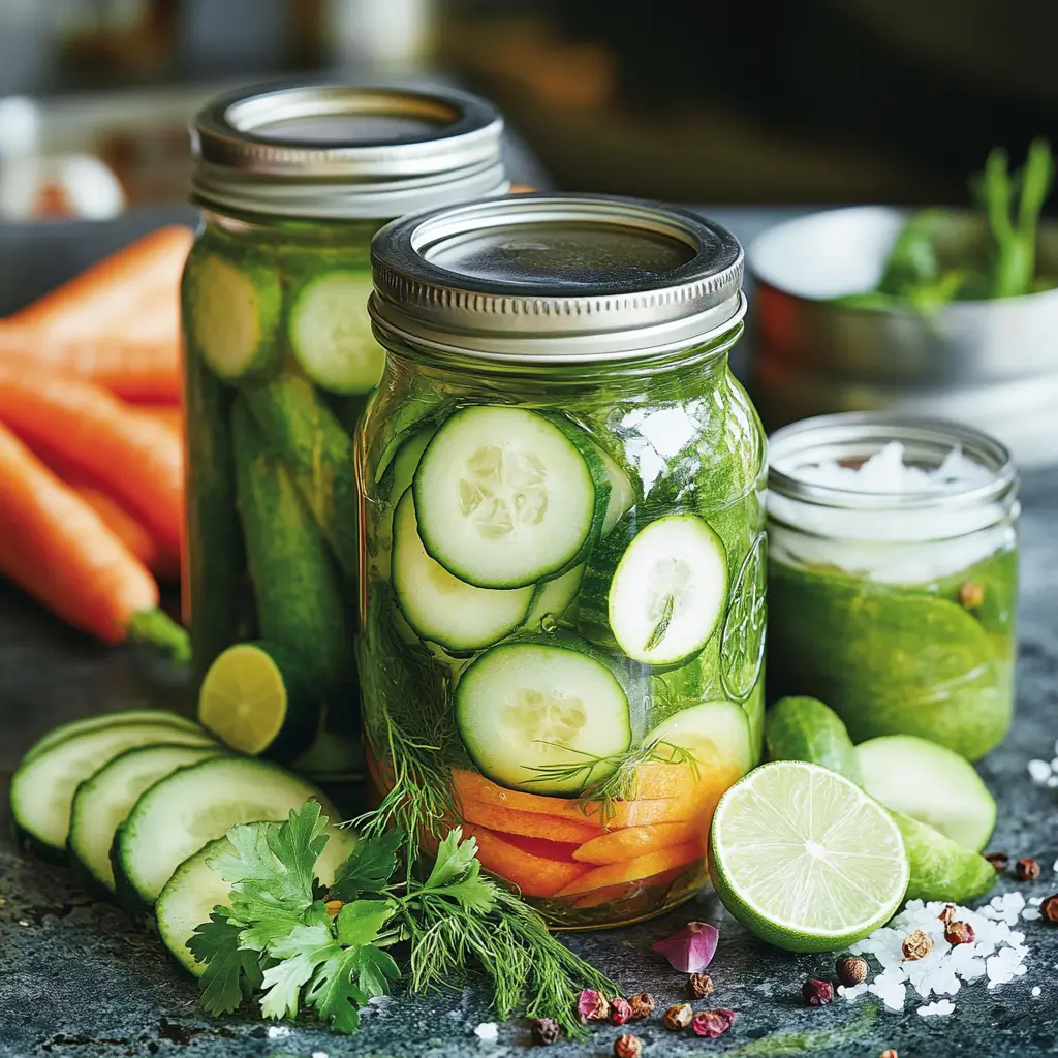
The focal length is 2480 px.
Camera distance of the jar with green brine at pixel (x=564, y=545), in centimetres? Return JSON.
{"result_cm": 48.4}
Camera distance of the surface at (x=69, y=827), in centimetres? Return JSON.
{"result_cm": 54.7}
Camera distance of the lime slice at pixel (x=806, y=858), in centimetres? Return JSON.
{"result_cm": 50.7}
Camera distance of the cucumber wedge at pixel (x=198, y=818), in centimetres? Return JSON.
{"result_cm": 53.0}
